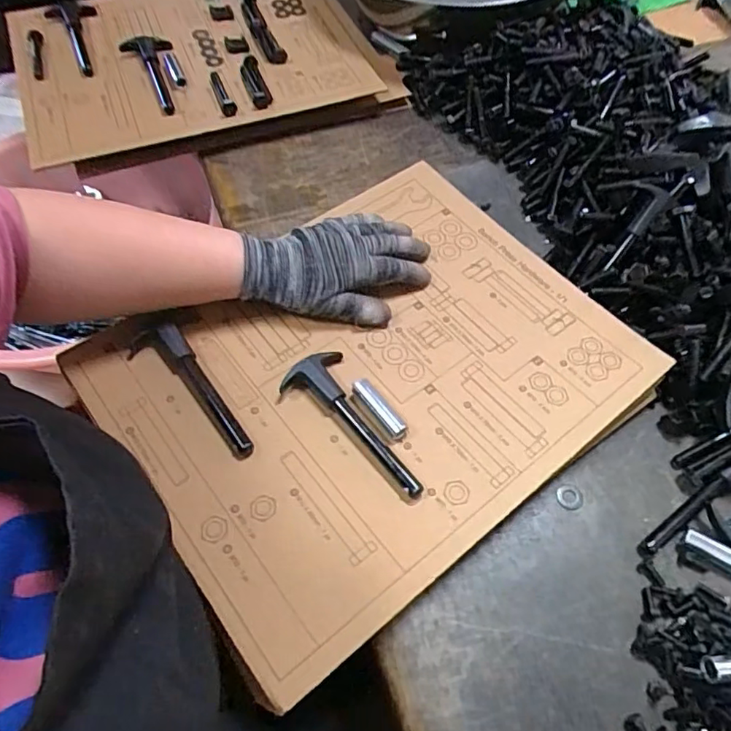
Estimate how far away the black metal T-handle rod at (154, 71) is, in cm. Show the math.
Edge pixels: (123, 42), (174, 113)
True size ≈ 9.5 cm
Apparent size = √((174 - 123)² + (113 - 42)²) = 87 px
Focal length ≈ 560 px
Distance from the camera = focal length · true size / apparent size = 560 · 9.5 / 87 = 61.1 cm
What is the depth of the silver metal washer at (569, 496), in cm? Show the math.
Edge pixels: (556, 498), (582, 498)
True size ≈ 2.0 cm
Apparent size = 582 - 556 = 26 px
Distance from the camera = focal length · true size / apparent size = 560 · 2.0 / 26 = 43.1 cm
